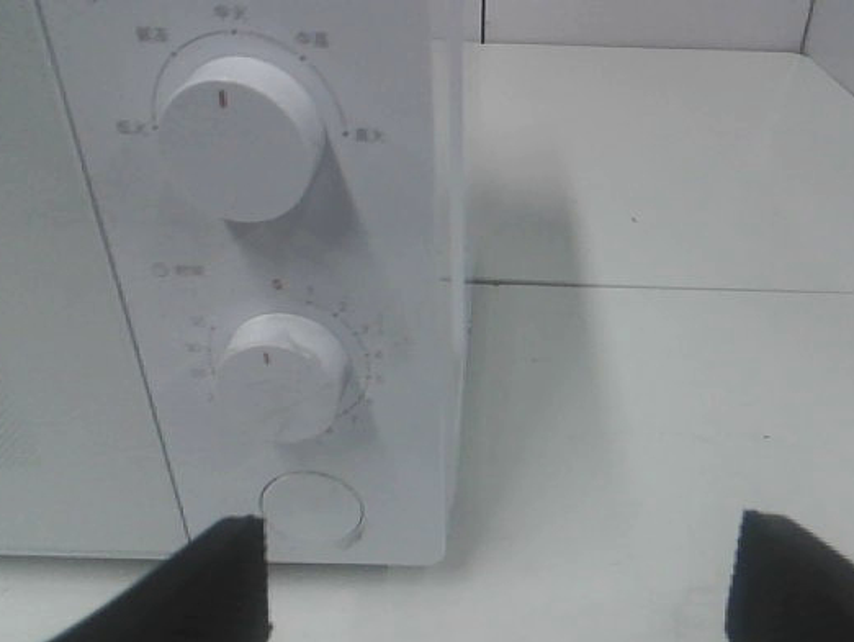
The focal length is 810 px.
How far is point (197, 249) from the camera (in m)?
0.23
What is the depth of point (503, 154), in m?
0.70
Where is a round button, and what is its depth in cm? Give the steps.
Pixel: (311, 510)
Edge pixels: (259, 505), (363, 511)
Apparent span = sqrt((363 - 259)^2 + (511 - 505)^2) = 104 px
True span ≈ 3.6 cm
Distance from the camera = focal length * true span / apparent span = 810 * 3.6 / 104 = 28.0 cm
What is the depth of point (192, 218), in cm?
22.6
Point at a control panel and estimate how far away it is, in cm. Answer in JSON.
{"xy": [393, 215], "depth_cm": 22.5}
